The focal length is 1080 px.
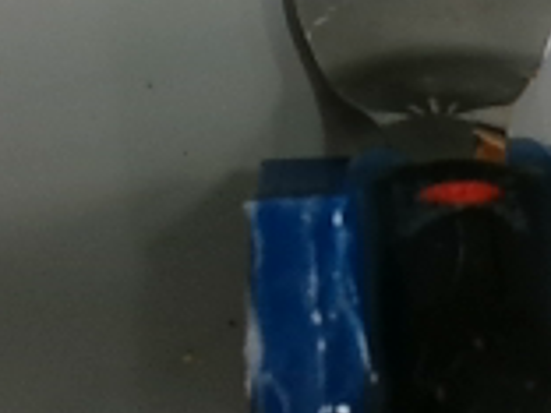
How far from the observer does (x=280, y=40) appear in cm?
16.8

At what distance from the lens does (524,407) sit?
10.7 centimetres

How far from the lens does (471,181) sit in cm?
12.4

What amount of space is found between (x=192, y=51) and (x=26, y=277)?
1.66 inches

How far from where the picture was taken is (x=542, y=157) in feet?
0.426

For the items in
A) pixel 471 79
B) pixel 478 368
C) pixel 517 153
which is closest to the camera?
pixel 478 368

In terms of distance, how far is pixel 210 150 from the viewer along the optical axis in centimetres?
16.6

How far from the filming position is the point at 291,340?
0.368 feet

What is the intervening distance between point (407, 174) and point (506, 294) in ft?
0.072

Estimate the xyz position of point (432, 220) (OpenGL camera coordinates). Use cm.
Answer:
(1.8, -0.2, -12.1)

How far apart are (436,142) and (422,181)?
0.054 ft

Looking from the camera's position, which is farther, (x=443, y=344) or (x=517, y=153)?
(x=517, y=153)

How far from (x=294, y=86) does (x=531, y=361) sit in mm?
71

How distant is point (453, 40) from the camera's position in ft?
0.521

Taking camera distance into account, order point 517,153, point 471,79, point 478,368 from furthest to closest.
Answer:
1. point 471,79
2. point 517,153
3. point 478,368

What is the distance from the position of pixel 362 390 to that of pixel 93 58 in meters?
0.080

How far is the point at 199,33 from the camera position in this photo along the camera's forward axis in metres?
0.169

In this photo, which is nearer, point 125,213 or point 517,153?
point 517,153

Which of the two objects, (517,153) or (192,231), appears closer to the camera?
(517,153)

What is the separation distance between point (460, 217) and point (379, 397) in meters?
0.022

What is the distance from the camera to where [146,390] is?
16.0 cm

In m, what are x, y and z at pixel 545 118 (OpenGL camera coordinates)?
(0.041, 0.013, -0.163)

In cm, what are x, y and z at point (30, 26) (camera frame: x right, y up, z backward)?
(-3.9, 2.8, -17.1)
